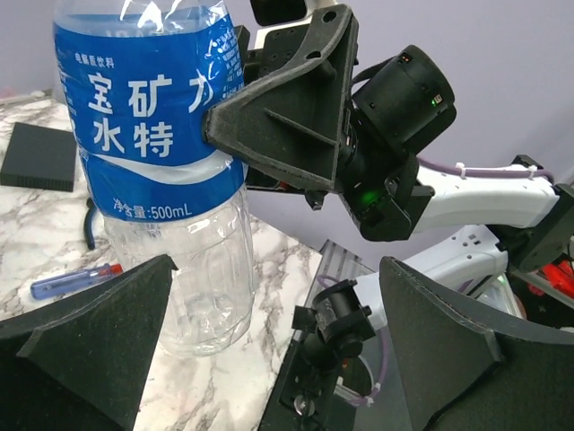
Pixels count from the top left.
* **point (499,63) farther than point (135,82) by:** 44.7 cm
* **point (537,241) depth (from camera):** 40.3 cm
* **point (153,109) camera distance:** 11.7 cm
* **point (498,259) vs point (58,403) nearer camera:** Point (58,403)
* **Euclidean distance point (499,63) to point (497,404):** 64.1 cm
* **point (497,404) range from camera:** 6.6 cm
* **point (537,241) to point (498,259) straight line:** 4.7 cm
